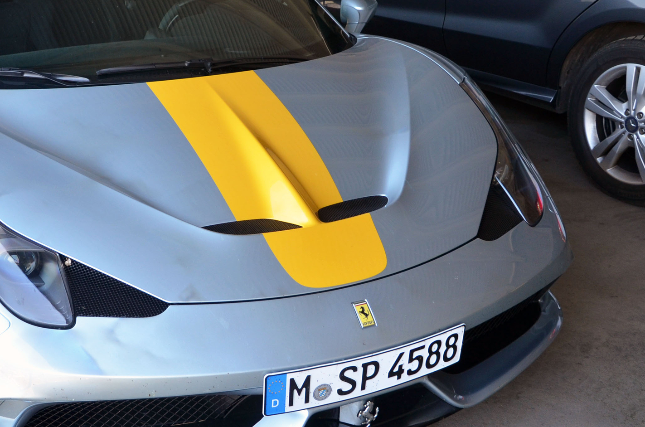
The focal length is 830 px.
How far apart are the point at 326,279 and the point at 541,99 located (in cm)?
238

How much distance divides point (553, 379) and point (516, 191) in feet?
1.91

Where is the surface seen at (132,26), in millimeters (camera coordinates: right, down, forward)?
(-598, -586, 2550)

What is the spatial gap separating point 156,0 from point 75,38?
328 millimetres

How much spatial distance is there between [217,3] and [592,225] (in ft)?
5.67

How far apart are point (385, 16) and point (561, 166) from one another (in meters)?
1.23

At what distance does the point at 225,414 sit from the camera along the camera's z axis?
1.79 meters

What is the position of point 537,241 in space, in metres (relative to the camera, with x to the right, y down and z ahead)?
(0.54, 0.07, 2.15)

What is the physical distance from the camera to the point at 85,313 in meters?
1.68

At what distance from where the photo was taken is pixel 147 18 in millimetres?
2592

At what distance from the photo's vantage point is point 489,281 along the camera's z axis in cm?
197

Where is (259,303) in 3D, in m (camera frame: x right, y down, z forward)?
(-0.13, 0.19, 1.72)

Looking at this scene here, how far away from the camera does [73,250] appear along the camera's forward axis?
1734mm

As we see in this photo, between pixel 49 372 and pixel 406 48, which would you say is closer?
pixel 49 372

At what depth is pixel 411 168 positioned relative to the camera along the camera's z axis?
7.06 feet

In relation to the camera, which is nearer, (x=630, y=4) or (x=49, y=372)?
(x=49, y=372)

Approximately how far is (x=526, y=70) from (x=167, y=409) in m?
2.66

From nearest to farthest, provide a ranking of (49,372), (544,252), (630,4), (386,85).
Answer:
(49,372), (544,252), (386,85), (630,4)

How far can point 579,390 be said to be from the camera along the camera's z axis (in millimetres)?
2404

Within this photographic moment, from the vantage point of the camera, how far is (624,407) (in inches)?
92.2

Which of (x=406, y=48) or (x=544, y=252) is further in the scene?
(x=406, y=48)

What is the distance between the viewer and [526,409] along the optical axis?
231 centimetres

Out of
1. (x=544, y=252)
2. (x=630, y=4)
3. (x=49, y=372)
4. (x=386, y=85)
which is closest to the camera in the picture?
(x=49, y=372)
